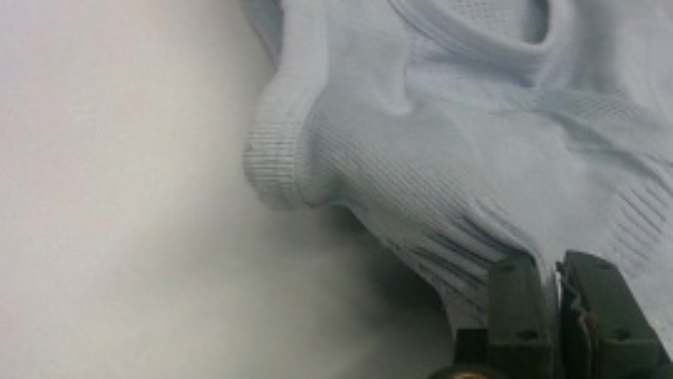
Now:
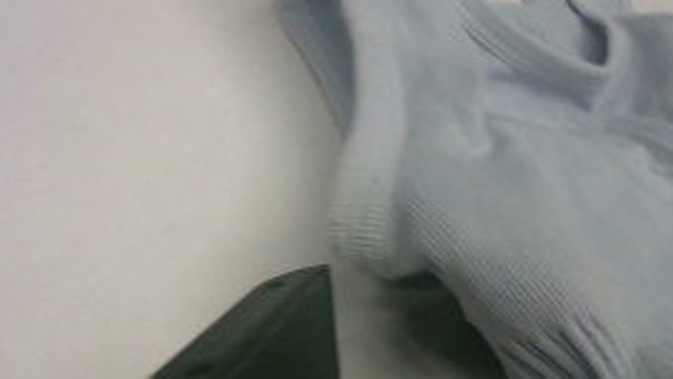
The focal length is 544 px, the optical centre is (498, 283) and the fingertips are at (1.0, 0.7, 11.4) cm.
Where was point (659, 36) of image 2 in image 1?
[598, 5]
